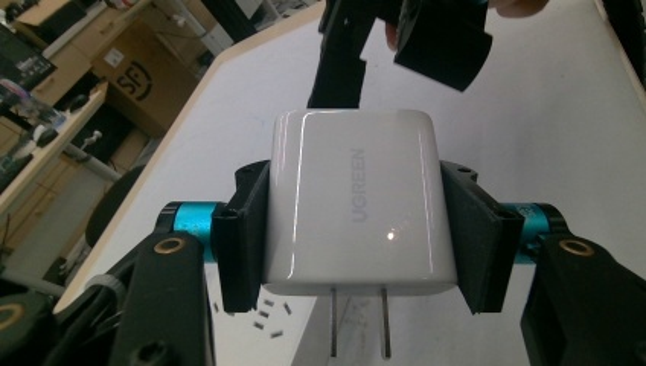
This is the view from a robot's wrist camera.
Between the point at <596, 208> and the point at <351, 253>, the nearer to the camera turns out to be the point at <351, 253>.
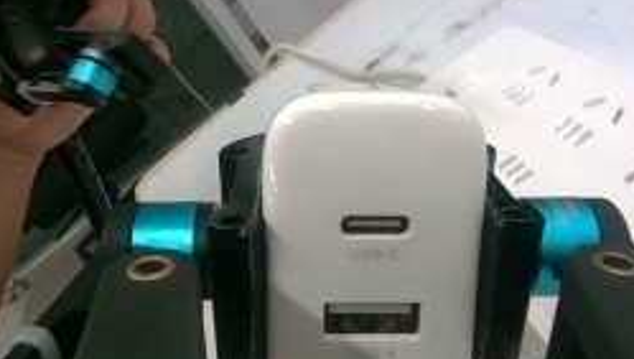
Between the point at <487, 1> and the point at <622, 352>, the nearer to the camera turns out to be the point at <622, 352>.
